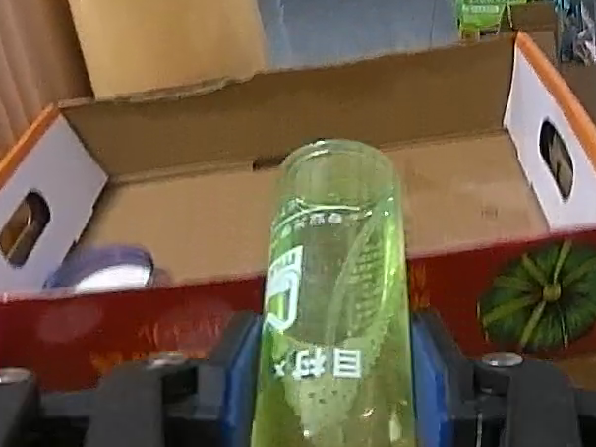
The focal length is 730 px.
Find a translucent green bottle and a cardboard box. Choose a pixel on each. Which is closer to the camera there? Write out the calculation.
Translucent green bottle: at (334, 389), depth ≈ 11.9 cm
Cardboard box: at (520, 207), depth ≈ 41.9 cm
Comparison: 11.9 < 41.9
Answer: translucent green bottle
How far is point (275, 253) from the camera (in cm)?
14.8
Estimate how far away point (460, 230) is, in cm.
40.7
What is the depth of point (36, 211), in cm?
44.1
